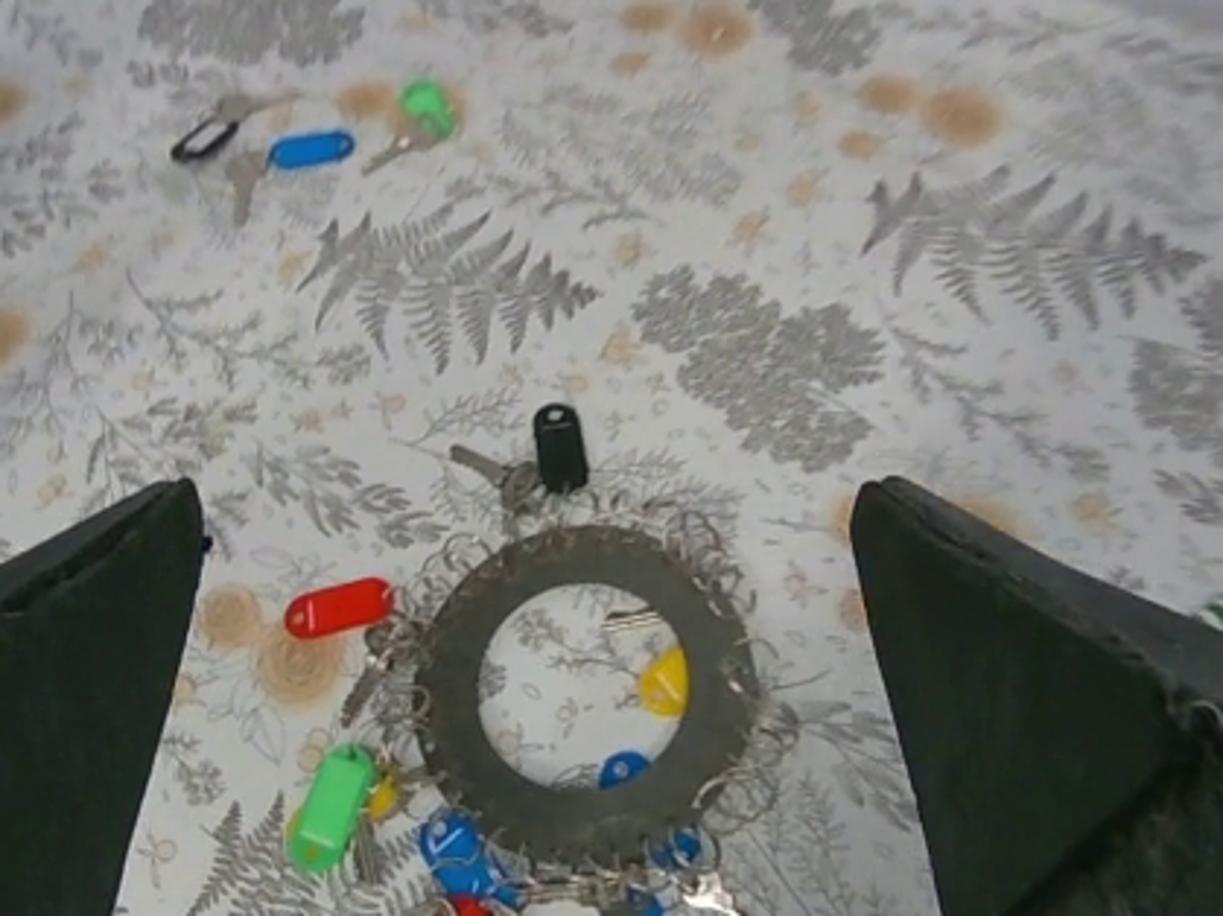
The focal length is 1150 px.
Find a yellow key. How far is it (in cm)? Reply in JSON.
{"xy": [664, 681], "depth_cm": 46.2}
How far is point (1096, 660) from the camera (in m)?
0.087
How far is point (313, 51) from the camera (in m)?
0.690
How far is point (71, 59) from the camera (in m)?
0.716
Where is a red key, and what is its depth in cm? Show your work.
Position in the image: (354, 605)
Edge pixels: (284, 623), (392, 595)
Size in pixels = sqrt((392 - 284)**2 + (623 - 595)**2) = 112 px
Actual size ~ 4.8 cm
Depth = focal length * actual size / size in pixels = 1150 * 4.8 / 112 = 49.3 cm
